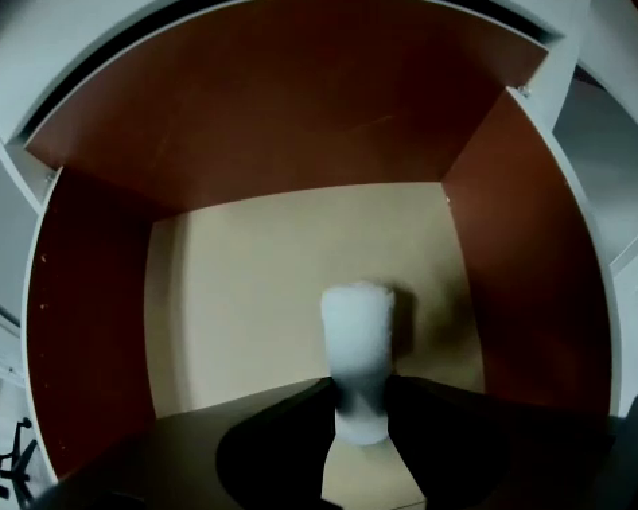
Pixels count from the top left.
Give me the depth of the open drawer near column 529, row 261.
(a) 39mm
(b) 20mm
(c) 74mm
Answer:
(c)
Say the depth of the spot at pixel column 291, row 296.
(a) 153mm
(b) 61mm
(c) 97mm
Answer:
(a)
Depth estimate for the spot at pixel column 428, row 158, please.
(a) 282mm
(b) 137mm
(c) 197mm
Answer:
(b)
If I'm looking through this camera, how far away is the spot at pixel column 209, row 312?
(a) 75mm
(b) 159mm
Answer:
(b)
What's the camera depth reading for the spot at pixel column 452, row 350?
(a) 61mm
(b) 443mm
(c) 229mm
(d) 118mm
Answer:
(d)
Guess how far the spot at pixel column 224, row 167 is from the lens.
(a) 72mm
(b) 145mm
Answer:
(b)
How much distance separates the camera from the spot at pixel column 463, row 295?
(a) 28mm
(b) 275mm
(c) 128mm
(d) 60mm
Answer:
(c)
Work out how far the spot at pixel column 401, row 93 is from the camera's viewpoint.
(a) 143mm
(b) 217mm
(c) 94mm
(d) 331mm
Answer:
(c)
